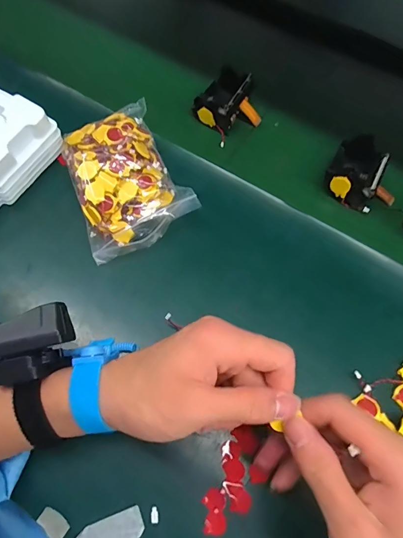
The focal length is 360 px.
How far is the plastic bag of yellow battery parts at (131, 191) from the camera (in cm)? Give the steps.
Endpoints: (92, 122), (150, 246)
Actual size ~ 14.2 cm
Size in the image = sqrt((150 - 92)**2 + (246 - 122)**2) = 137 px
Distance = focal length * actual size / size in the image = 360 * 14.2 / 137 = 37.3 cm
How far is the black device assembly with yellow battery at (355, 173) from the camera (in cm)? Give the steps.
Endpoints: (363, 134), (363, 213)
Actual size ~ 8.6 cm
Size in the image = 213 - 134 = 79 px
Distance = focal length * actual size / size in the image = 360 * 8.6 / 79 = 39.2 cm
